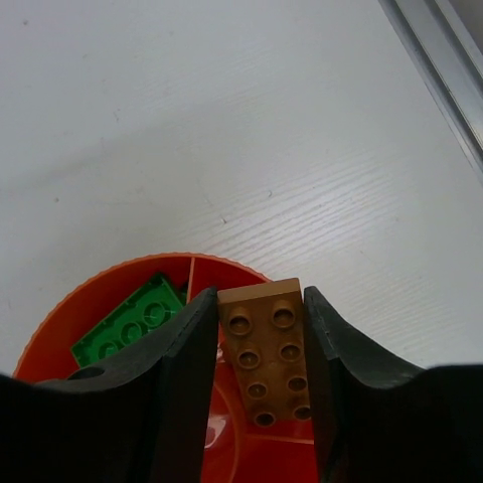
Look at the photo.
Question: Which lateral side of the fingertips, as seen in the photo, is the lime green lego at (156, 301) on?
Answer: Left

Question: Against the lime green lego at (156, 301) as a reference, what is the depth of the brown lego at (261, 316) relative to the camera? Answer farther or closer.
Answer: Closer

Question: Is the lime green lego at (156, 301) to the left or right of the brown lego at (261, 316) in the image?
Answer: Left

